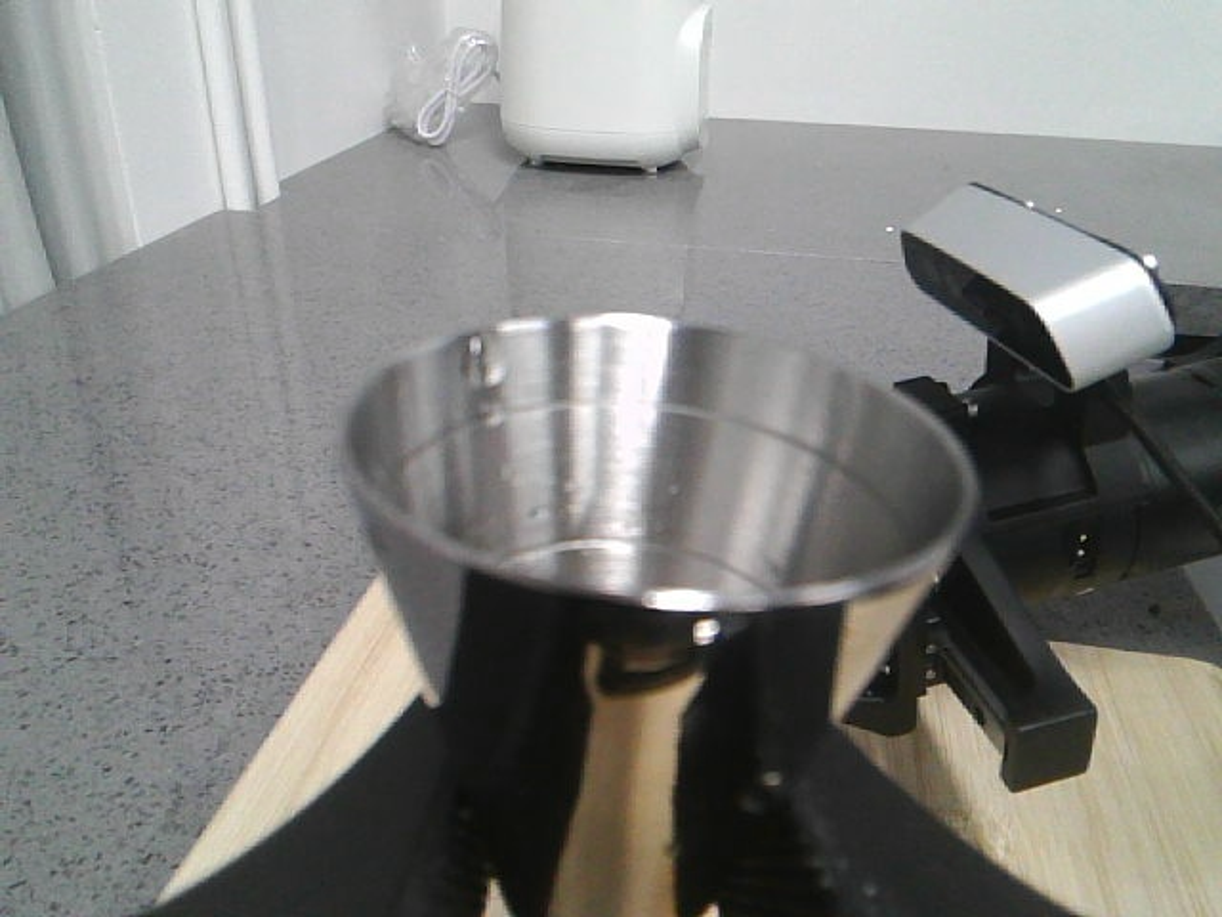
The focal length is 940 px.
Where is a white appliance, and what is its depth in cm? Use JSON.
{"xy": [604, 77], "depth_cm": 89.0}
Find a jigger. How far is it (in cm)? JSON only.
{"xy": [659, 535], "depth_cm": 9.9}
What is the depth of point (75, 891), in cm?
23.6
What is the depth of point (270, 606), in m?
0.335
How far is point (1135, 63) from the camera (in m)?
1.142
